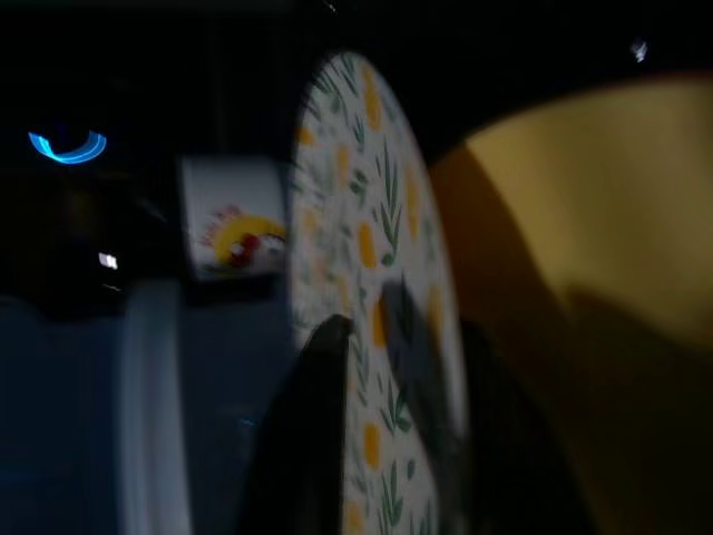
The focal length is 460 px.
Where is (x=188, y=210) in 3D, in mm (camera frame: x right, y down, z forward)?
(-104, -34, 278)

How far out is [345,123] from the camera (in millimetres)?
123

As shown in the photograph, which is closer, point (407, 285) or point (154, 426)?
point (407, 285)

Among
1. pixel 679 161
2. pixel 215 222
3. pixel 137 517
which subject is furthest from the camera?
pixel 215 222

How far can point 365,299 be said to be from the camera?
0.114 metres

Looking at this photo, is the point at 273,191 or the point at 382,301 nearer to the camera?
the point at 382,301

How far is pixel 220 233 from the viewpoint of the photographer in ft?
0.924

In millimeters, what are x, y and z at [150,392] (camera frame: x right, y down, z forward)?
(-98, 60, 214)

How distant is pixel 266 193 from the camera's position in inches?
11.63

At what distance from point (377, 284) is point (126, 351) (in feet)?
0.571

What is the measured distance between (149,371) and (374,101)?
0.175m

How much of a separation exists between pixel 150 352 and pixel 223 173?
0.415ft

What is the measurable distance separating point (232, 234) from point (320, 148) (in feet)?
0.492

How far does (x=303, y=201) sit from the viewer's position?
189 millimetres

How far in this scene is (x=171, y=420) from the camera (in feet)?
0.686

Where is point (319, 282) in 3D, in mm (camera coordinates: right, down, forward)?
(-16, 7, 182)

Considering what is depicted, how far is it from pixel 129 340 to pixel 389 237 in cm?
18.3

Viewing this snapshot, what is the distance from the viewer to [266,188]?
11.71 inches

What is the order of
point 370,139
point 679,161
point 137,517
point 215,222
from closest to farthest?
1. point 679,161
2. point 370,139
3. point 137,517
4. point 215,222

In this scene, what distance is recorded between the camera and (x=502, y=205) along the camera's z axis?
0.114m

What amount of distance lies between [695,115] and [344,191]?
0.080m

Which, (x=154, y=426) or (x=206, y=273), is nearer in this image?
(x=154, y=426)

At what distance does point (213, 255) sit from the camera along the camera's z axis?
0.929 feet
